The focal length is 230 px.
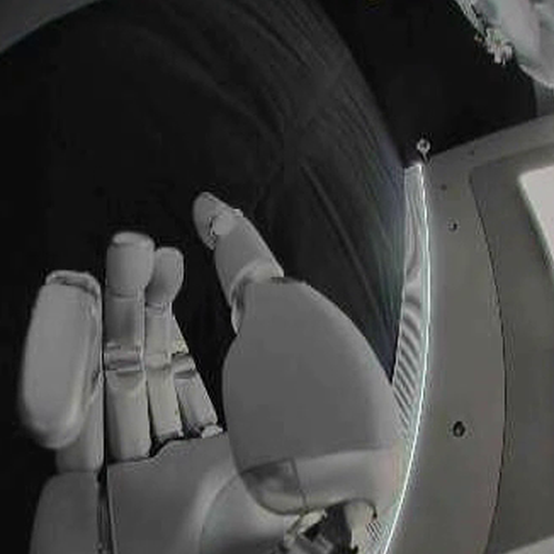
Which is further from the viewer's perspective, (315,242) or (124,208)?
(315,242)

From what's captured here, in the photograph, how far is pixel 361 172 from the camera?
1531 millimetres

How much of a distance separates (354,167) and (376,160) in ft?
1.649

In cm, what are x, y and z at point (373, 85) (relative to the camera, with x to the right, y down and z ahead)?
(112.8, -166.2, 217.7)

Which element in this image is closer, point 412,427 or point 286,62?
point 286,62

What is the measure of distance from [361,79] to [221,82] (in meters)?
1.807

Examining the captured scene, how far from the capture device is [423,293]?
186.0 centimetres

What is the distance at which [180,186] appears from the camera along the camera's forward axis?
0.647m

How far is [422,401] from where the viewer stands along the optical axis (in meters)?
1.482

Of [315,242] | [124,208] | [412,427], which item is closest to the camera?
[124,208]

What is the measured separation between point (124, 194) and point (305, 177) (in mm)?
791

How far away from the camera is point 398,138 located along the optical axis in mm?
2464

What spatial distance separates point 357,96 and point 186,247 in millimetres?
1904

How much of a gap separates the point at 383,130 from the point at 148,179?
92.48 inches

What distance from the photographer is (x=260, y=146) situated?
89.2 cm

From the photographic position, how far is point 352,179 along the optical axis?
1418 millimetres

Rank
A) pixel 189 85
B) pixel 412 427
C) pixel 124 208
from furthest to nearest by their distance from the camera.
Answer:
pixel 412 427
pixel 189 85
pixel 124 208

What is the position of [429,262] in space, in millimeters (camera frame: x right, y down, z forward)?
(1432, -130, 1961)

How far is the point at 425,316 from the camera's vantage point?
5.786ft

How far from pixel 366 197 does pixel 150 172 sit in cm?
137.9

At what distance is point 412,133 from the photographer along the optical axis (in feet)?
7.692

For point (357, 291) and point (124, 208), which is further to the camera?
point (357, 291)

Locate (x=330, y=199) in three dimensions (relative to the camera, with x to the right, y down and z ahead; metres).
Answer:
(0.288, -0.324, 1.200)
